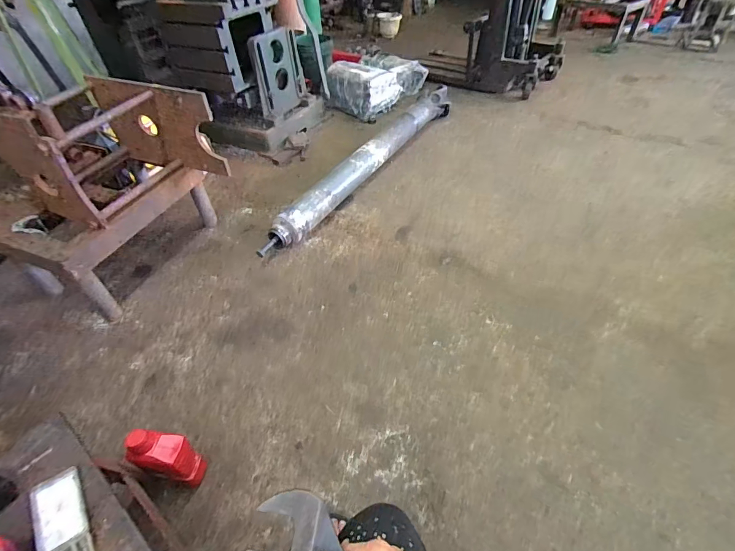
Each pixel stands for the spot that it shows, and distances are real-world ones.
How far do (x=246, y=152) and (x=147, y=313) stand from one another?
117.7 centimetres

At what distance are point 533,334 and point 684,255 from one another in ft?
2.29

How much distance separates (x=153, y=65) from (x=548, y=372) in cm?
217.4

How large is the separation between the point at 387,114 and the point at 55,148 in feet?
5.92

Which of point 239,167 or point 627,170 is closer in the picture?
point 627,170

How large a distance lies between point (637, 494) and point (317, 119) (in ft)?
7.14

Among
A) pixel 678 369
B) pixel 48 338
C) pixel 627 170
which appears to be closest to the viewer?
pixel 678 369

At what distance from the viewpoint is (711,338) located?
1112 mm

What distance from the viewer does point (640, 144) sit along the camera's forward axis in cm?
183.5

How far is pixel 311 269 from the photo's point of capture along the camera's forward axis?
1.43 meters

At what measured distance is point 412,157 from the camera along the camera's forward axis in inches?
76.76

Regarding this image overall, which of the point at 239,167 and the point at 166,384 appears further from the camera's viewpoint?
the point at 239,167

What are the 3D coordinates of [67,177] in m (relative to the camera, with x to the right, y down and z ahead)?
(-0.811, -0.267, 1.008)

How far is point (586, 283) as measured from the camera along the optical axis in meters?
1.28

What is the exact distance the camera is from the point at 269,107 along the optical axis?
1968 mm

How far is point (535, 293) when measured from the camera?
127.5 cm

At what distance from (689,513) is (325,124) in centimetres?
223.1

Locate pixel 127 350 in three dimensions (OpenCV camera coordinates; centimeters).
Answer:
(-72.8, 22.8, 113.2)

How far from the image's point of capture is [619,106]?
222.1cm

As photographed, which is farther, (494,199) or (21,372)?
(494,199)

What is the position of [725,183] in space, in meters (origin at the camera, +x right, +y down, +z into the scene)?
(1.590, -0.411, 1.656)

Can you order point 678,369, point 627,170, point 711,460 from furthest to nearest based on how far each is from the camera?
point 627,170 > point 678,369 > point 711,460

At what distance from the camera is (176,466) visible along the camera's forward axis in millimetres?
802
